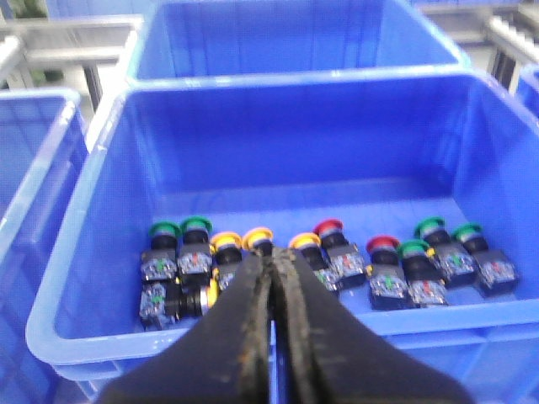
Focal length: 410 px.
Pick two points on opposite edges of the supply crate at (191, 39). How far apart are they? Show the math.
True size ≈ 42.5 cm
Edges: (139, 41), (438, 29)
Size in the image = √((438 - 139)² + (41 - 29)²) = 299 px
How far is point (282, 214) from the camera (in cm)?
53.9
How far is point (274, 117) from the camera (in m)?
0.502
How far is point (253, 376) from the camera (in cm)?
6.7
